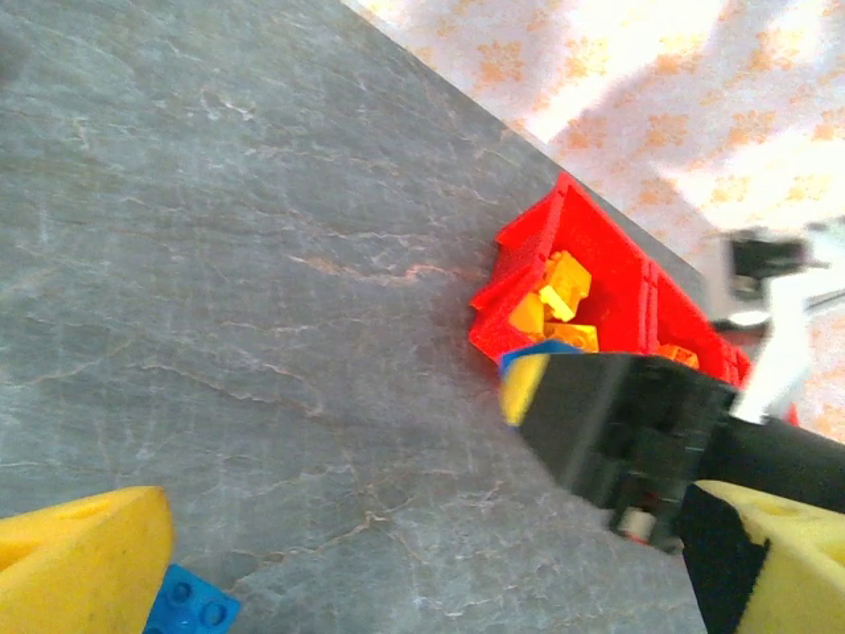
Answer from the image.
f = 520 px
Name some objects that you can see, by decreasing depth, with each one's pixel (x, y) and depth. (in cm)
- red plastic bin: [619, 303], 45.3 cm
- yellow toy block: [565, 283], 43.1 cm
- yellow toy block: [527, 317], 39.3 cm
- blue toy brick: [185, 602], 19.2 cm

